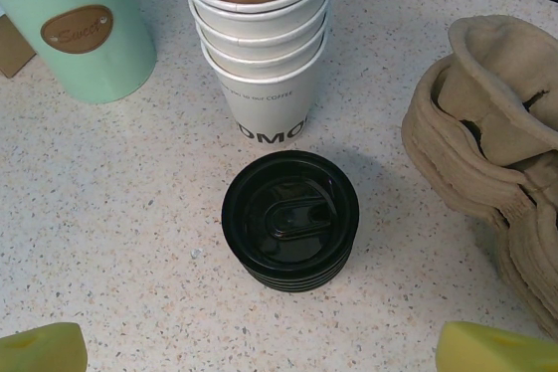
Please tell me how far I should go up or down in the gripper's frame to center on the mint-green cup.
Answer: up by 3 inches
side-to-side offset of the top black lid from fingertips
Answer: right by 1 inch
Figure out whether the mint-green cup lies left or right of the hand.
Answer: left
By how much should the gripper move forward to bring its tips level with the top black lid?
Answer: 7 inches
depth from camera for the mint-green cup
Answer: 12 inches
